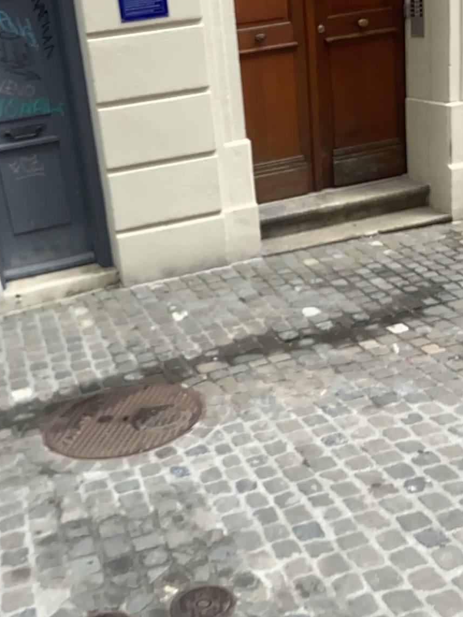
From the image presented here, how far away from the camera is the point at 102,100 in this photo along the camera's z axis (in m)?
4.84

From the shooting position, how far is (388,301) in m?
4.64

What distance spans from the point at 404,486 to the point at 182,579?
82 centimetres

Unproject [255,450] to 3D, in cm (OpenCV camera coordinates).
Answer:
(9, 54, 332)

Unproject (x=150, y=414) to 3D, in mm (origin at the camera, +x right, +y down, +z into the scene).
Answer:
(-352, 460, 3755)

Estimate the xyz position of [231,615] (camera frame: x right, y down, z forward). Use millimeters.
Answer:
(-1, 852, 2410)

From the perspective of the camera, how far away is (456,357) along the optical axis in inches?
153

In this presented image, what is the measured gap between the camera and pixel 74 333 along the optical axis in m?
4.68

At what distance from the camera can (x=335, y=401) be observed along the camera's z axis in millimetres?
3605

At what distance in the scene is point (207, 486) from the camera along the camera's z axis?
10.2 feet

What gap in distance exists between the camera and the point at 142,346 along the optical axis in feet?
14.6

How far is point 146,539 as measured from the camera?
2822 mm

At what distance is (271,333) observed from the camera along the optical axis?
14.4 ft
